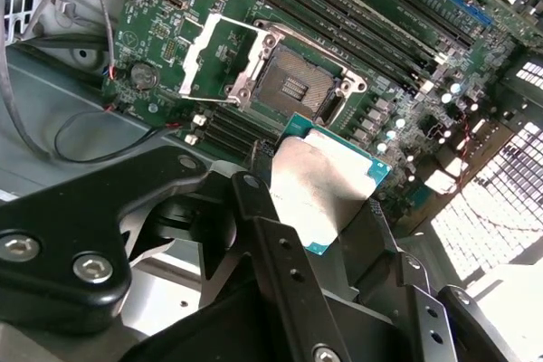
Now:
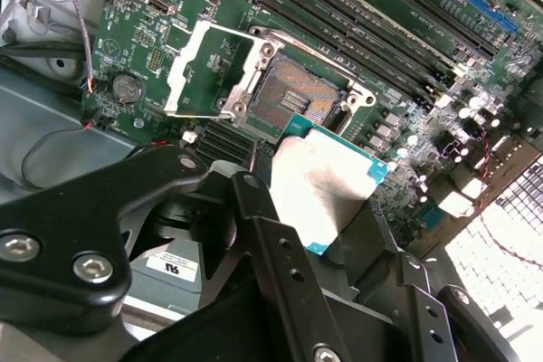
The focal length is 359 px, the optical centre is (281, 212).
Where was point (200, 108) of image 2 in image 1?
[209, 94]
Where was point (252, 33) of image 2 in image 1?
[256, 25]
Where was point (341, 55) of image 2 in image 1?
[335, 46]
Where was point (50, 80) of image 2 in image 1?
[72, 69]
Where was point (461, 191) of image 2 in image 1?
[444, 170]
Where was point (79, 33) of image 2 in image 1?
[101, 27]
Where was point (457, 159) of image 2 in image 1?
[441, 141]
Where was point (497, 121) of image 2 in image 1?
[476, 106]
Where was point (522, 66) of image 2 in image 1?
[497, 56]
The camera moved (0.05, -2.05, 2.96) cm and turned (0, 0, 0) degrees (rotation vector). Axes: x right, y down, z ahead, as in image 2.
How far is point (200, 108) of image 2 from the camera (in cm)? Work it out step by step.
Same point in image 1: (209, 94)
Lens distortion: small
With the camera's turn undone = (209, 94) rotated by (0, 0, 0) degrees = (209, 94)
Parallax in y = 94 - 108 = -14 px
Pixels from centre = 94 - 212 = -118 px
Depth = (focal length × move down - pixels from centre × move ahead) / parallax = (359 × (-2.05) - (-118) × 2.96) / (-14) = (-735.95 - (-349.28)) / (-14) = -386.67 / (-14) = 27.6 cm
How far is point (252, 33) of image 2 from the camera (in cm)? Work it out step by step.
Same point in image 1: (256, 25)
Lens distortion: small
With the camera's turn undone = (256, 25) rotated by (0, 0, 0) degrees = (256, 25)
Parallax in y = 25 - 33 = -8 px, too small to triangulate
Estimated depth ≈ 23.9 cm
